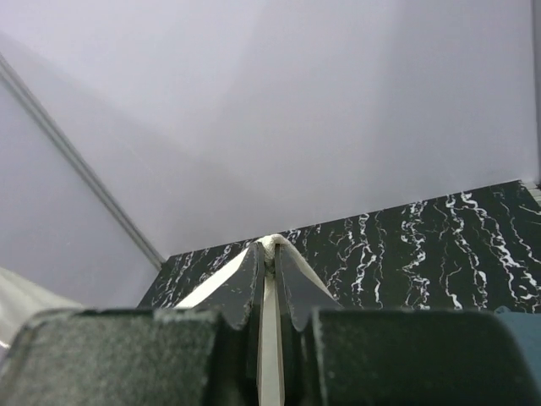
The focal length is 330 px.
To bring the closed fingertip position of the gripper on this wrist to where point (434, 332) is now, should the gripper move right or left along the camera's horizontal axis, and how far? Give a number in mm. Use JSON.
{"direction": "right", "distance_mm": 18}

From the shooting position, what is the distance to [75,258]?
37.77 inches

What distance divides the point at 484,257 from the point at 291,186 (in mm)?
490

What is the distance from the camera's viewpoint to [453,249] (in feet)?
2.294

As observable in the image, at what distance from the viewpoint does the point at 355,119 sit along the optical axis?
77.9 cm

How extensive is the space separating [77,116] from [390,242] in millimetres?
917

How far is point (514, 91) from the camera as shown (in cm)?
67.6

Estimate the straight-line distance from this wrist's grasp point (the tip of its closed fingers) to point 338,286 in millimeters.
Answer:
645

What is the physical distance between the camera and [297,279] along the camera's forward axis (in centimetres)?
9.8

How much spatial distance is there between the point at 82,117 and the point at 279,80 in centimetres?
58.2

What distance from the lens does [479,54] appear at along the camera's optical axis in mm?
650

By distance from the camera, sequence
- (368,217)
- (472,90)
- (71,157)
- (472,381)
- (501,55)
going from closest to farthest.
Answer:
1. (472,381)
2. (501,55)
3. (472,90)
4. (368,217)
5. (71,157)

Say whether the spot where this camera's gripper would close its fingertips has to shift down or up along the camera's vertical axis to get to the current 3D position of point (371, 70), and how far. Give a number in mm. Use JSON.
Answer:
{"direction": "up", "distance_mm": 311}

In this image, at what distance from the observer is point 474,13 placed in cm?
61.3

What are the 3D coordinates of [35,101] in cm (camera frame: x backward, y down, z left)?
(-93.2, -29.8, 68.1)

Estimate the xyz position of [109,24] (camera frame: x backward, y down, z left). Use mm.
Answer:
(-766, -427, 385)

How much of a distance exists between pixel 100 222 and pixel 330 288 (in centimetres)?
76.3

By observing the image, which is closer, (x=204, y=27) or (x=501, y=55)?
(x=501, y=55)

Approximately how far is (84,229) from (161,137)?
383mm

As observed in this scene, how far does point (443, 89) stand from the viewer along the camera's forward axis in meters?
0.701

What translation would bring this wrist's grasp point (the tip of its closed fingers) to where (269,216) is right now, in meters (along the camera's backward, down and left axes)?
(-0.864, 0.009, 0.013)

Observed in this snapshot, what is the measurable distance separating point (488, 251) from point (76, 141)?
111.3 cm

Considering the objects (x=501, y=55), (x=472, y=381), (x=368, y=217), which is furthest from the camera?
(x=368, y=217)

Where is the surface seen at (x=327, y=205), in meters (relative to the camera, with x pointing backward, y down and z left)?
(-0.944, -0.004, -0.153)

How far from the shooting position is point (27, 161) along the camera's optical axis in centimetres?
89.5

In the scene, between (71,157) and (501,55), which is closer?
(501,55)

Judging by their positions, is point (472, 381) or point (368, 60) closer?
point (472, 381)
